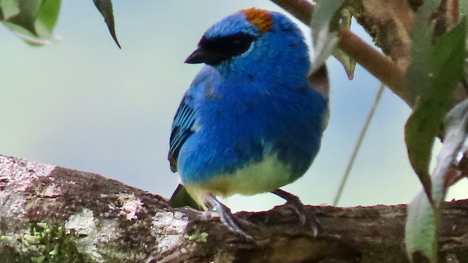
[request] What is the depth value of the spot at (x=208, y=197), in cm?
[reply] roughly 38.2 cm
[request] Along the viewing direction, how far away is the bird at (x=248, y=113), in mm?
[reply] roughly 356 mm
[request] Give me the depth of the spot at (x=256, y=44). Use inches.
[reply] roughly 14.4 in
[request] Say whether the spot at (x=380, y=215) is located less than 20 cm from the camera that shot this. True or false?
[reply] false
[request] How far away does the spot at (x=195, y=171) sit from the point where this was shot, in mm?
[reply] roughly 375 mm
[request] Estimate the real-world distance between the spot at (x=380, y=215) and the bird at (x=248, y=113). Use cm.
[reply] roughly 6.3 cm
